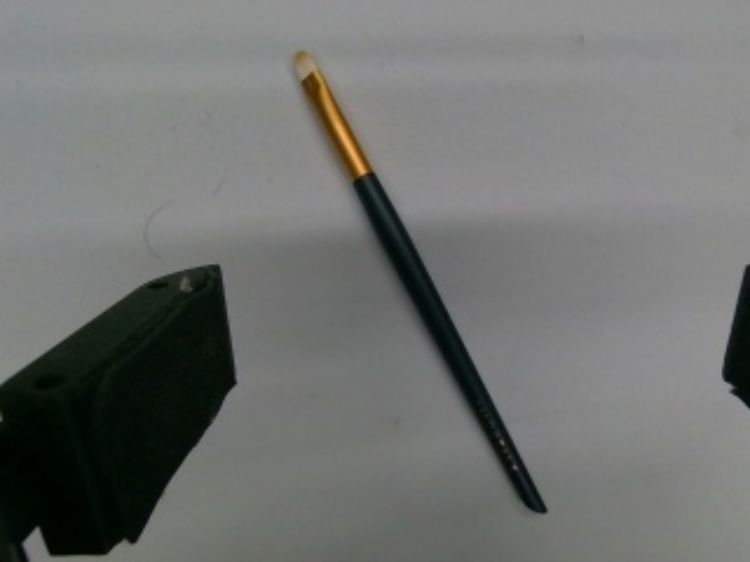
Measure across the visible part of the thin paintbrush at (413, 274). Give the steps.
True span ≈ 15.6 cm
Endpoints: (296, 55), (540, 511)
Apparent span = √((540 − 296)² + (511 − 55)²) = 517 px
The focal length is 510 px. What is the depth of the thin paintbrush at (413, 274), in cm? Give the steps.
Depth = focal length × true span ÷ apparent span = 510 × 15.6 ÷ 517 = 15.4 cm
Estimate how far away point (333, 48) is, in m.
0.158
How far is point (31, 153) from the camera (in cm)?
14.0
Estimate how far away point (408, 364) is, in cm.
14.9
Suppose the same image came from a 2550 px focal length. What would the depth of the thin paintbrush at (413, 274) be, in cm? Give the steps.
Depth = focal length × true span ÷ apparent span = 2550 × 15.6 ÷ 517 = 76.9 cm
